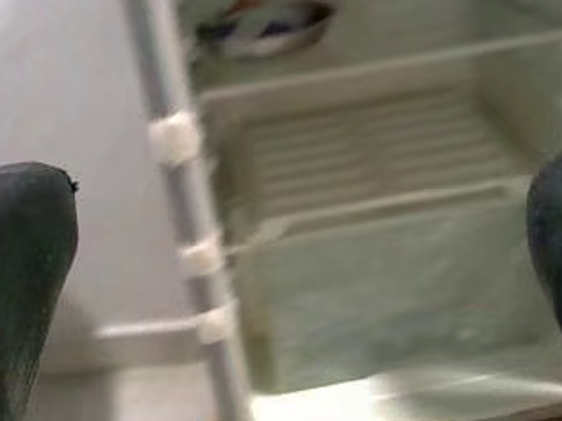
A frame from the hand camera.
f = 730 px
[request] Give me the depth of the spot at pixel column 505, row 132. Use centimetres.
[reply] The spot at pixel column 505, row 132 is at a depth of 87.6 cm.
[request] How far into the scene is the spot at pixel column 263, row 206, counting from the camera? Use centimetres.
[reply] The spot at pixel column 263, row 206 lies at roughly 82.1 cm from the camera.
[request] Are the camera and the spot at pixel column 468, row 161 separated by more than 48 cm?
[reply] yes
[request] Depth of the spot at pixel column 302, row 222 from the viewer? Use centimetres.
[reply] The camera is separated from the spot at pixel column 302, row 222 by 79.8 cm.
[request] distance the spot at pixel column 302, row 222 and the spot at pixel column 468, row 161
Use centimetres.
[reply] A straight line from the spot at pixel column 302, row 222 to the spot at pixel column 468, row 161 would be 21.0 cm long.
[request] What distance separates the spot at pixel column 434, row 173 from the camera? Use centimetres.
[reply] Looking through the camera, the spot at pixel column 434, row 173 is about 83.2 cm away.
